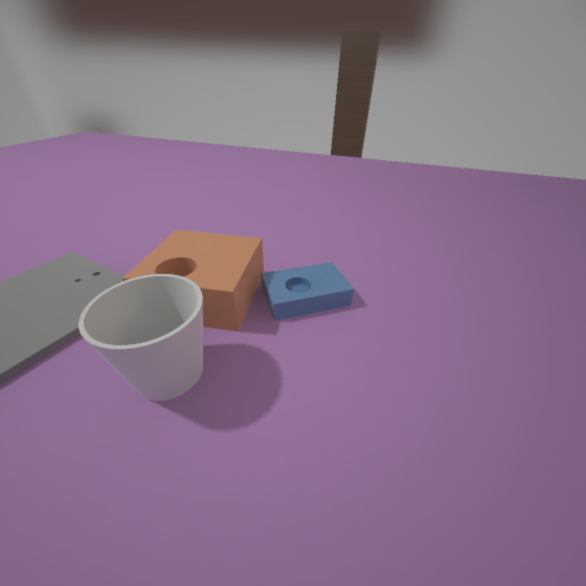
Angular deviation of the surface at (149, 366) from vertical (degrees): 9°
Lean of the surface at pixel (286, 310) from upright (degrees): 0°
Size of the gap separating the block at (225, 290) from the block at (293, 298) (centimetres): 0.5 cm
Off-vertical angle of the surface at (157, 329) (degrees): 10°
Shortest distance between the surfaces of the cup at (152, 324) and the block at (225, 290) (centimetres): 2.1 cm
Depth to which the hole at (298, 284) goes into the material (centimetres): 0.9 cm
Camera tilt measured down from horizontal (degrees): 38°
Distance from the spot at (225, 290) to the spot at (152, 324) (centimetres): 7.0 cm
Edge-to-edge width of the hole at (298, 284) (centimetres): 2.9 cm
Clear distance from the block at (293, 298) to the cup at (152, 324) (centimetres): 7.7 cm
